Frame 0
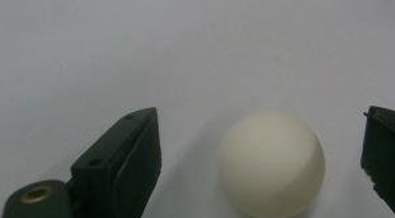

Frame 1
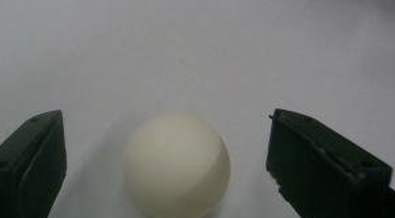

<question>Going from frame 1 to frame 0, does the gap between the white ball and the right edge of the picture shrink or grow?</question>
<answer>Shrink</answer>
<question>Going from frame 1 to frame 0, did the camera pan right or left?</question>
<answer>Left</answer>
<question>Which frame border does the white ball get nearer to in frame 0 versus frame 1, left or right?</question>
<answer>Right</answer>
